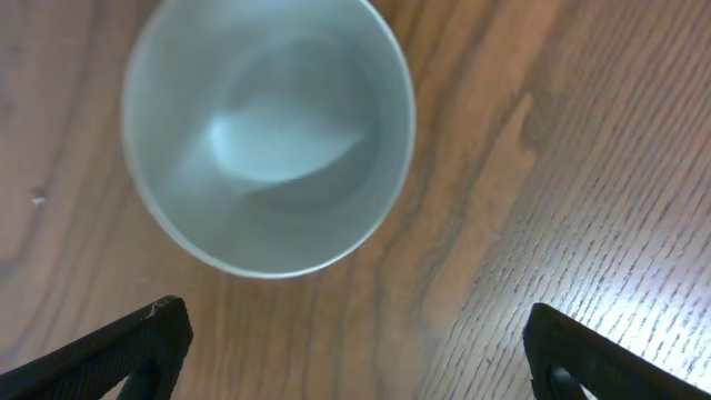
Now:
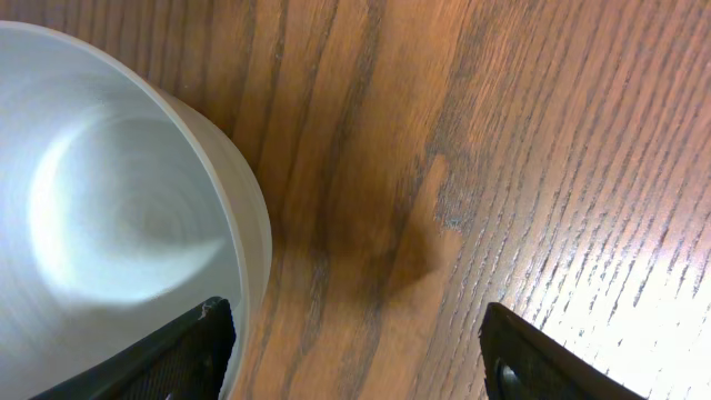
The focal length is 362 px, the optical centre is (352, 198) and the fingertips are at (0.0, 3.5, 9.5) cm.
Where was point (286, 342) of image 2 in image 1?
[387, 226]
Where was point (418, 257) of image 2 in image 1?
[501, 167]
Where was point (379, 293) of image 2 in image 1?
[467, 192]
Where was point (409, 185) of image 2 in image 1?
[503, 113]
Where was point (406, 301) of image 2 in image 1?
[486, 200]
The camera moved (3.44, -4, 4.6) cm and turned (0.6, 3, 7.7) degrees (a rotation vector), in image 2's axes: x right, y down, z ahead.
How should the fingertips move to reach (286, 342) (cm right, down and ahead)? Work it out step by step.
Same point in image 1: (387, 226)
Lens distortion: small
With the camera's turn undone = (387, 226) rotated by (-0.6, -3, -7.7) degrees = (372, 226)
Shift in y = 226 - 342 = -116 px
Pixels from centre = 226 - 198 = 28 px
Depth = (focal length * move down - pixels from centre * move ahead) / shift = (362 * (-4) - 28 * 4.6) / (-116) = (-1448 - 128.8) / (-116) = -1576.8 / (-116) = 13.6 cm
Right of the camera = (x - centre x) * depth / focal length = (286 - 352) * 13.6 / 362 = -2.5 cm
Down from the camera = (y - centre y) * depth / focal length = (342 - 198) * 13.6 / 362 = 5.4 cm
From the fingertips = (right, down, depth) - fingertips = (-2.5, 5.4, 13.6) - (0.0, 3.5, 9.5) = (-2.5, 1.9, 4.1) cm
Is that point where the fingertips would close? no
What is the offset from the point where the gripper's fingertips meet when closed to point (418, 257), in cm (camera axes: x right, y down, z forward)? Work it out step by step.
Same point in image 1: (501, 167)
Lens distortion: small
With the camera's turn undone = (501, 167) rotated by (-0.6, -3, -7.7) degrees = (474, 153)
Shift in y = 153 - 257 = -104 px
Pixels from centre = 153 - 198 = -45 px
Depth = (focal length * move down - pixels from centre * move ahead) / shift = (362 * (-4) - (-45) * 4.6) / (-104) = (-1448 - (-207)) / (-104) = -1241 / (-104) = 11.9 cm
Right of the camera = (x - centre x) * depth / focal length = (418 - 352) * 11.9 / 362 = 2.2 cm
Down from the camera = (y - centre y) * depth / focal length = (257 - 198) * 11.9 / 362 = 1.9 cm
From the fingertips = (right, down, depth) - fingertips = (2.2, 1.9, 11.9) - (0.0, 3.5, 9.5) = (2.2, -1.6, 2.4) cm
Is that point where the fingertips would close? no
